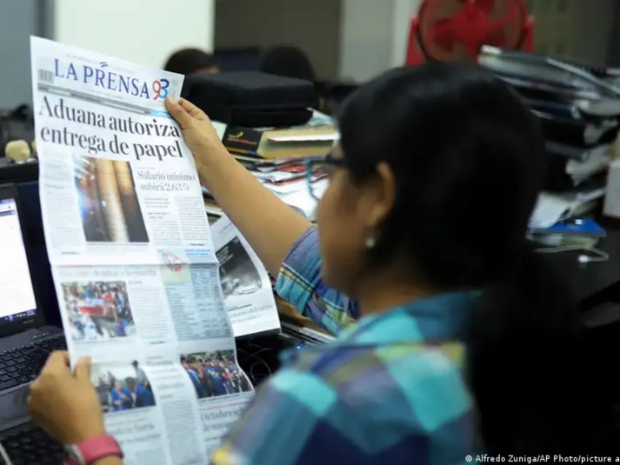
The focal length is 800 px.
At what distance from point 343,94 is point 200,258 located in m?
2.17

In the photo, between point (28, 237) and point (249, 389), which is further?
point (28, 237)

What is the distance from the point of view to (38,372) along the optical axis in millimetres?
1160

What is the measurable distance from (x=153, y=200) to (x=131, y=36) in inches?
98.8

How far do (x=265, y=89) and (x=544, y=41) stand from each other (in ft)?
10.3

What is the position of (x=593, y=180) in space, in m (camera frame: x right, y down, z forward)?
(0.78, -0.14, 2.19)

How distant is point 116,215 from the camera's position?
1014mm

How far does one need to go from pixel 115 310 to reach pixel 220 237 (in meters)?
0.42

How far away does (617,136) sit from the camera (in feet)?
7.24

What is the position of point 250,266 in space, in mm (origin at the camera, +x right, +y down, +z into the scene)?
(-100, 57, 1338)

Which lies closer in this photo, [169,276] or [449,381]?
[449,381]

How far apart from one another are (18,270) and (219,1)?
418 cm

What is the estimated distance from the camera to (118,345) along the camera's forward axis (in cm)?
95

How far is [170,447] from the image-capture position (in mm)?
944

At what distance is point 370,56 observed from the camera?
4861mm

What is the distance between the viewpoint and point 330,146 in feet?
5.27

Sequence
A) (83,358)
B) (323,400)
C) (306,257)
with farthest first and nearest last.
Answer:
(306,257), (83,358), (323,400)

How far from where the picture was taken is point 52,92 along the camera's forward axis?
3.28 ft

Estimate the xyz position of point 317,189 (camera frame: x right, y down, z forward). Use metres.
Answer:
(0.01, -0.08, 1.50)

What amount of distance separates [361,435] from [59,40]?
286cm

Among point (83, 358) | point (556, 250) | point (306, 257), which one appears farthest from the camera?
point (556, 250)

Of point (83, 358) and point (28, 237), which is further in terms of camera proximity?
point (28, 237)

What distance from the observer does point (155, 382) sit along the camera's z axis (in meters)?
0.97
